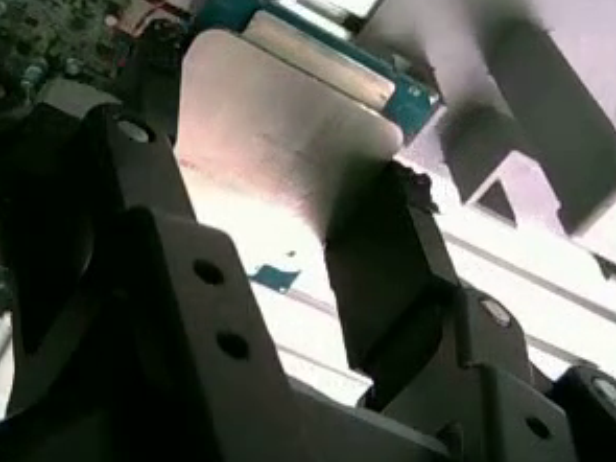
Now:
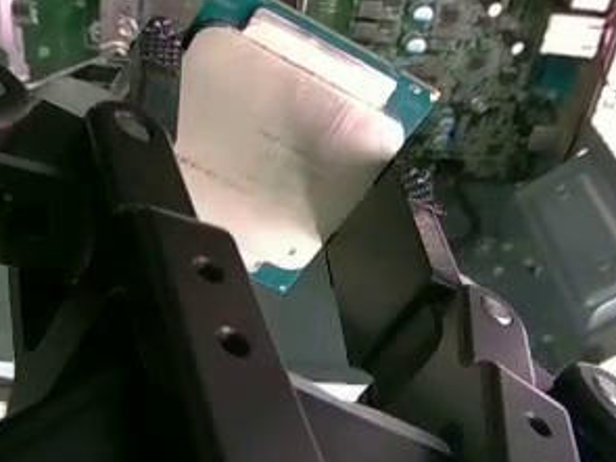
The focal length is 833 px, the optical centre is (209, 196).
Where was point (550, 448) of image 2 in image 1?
on the gripper
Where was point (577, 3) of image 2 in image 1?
out of view
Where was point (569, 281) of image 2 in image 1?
hidden
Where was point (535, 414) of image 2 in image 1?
on the gripper
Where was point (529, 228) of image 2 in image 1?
hidden
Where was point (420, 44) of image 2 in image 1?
out of view
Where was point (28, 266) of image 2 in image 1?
on the gripper
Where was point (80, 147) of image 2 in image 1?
on the gripper
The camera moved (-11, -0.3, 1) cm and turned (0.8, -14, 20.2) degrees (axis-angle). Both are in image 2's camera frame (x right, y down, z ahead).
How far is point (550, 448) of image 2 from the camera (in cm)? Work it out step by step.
Match in image 1: it moves with the camera, so can't triangulate
Depth: about 8.9 cm
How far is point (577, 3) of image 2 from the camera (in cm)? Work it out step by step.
Match in image 1: out of view, so can't triangulate
Depth: about 32.6 cm
